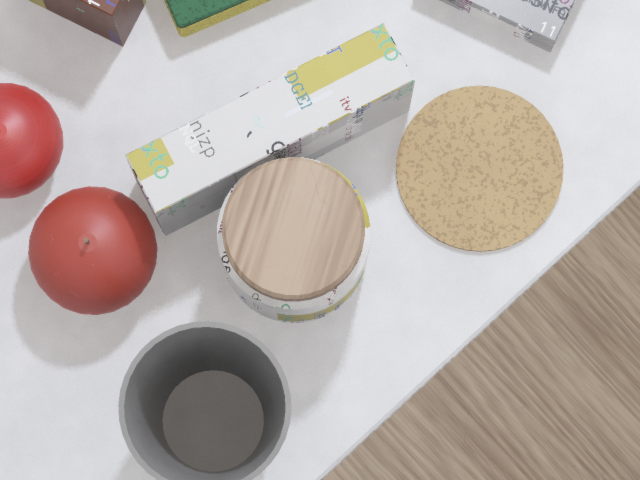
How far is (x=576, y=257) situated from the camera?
2073mm

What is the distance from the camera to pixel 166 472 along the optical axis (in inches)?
51.00

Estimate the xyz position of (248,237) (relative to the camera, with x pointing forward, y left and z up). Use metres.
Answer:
(1.304, 0.038, 0.001)

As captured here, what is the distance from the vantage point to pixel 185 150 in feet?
4.324

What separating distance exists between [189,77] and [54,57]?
0.078m

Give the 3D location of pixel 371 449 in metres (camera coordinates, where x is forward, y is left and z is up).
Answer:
(2.051, -0.042, -0.173)

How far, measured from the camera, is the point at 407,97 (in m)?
1.363

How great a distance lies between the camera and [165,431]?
1.380 metres

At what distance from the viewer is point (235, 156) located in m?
1.318

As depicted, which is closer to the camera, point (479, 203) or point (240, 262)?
point (240, 262)

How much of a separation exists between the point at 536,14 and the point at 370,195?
138 mm

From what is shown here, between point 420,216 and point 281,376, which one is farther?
point 420,216

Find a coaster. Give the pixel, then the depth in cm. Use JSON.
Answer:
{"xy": [479, 168], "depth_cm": 140.1}

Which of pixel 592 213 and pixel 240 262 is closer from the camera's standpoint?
pixel 240 262

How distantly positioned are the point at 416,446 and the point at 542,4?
72.9cm

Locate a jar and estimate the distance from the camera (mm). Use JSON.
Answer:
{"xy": [294, 239], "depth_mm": 1304}

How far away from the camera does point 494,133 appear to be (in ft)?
4.606

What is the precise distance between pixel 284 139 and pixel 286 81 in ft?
0.103

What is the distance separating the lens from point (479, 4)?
1389 mm
